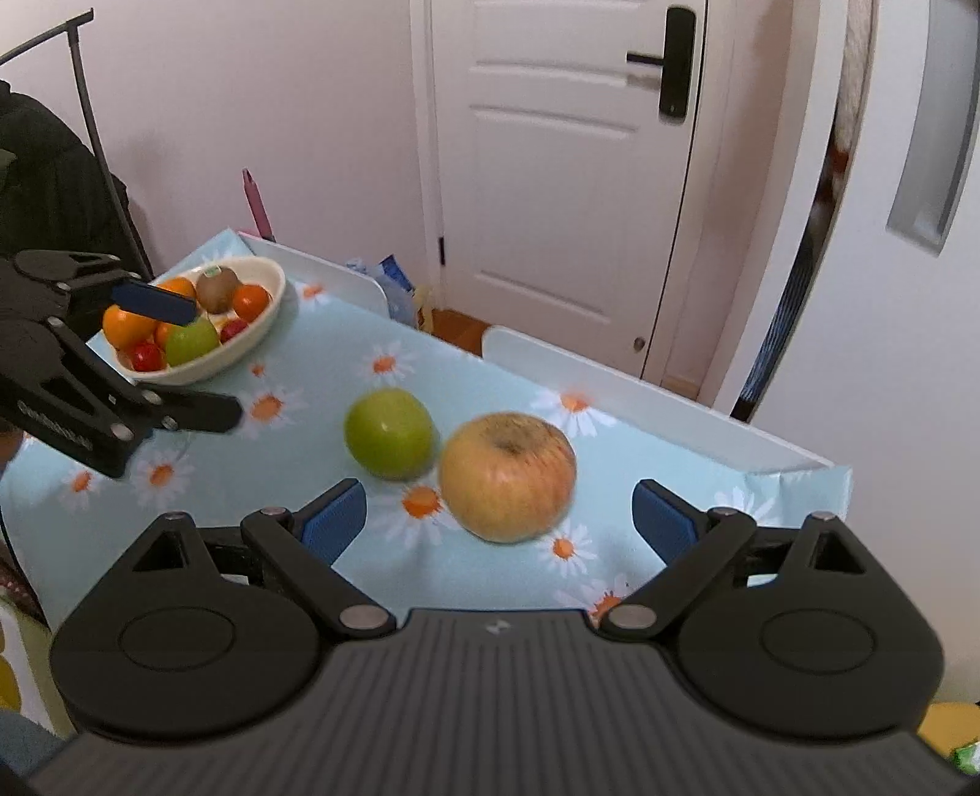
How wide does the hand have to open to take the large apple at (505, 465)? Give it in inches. Maybe 2.8 in.
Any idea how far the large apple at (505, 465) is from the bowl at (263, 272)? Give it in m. ~0.370 m
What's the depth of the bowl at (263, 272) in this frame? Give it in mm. I'd say 438 mm.
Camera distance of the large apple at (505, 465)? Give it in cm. I'd say 21.8 cm.
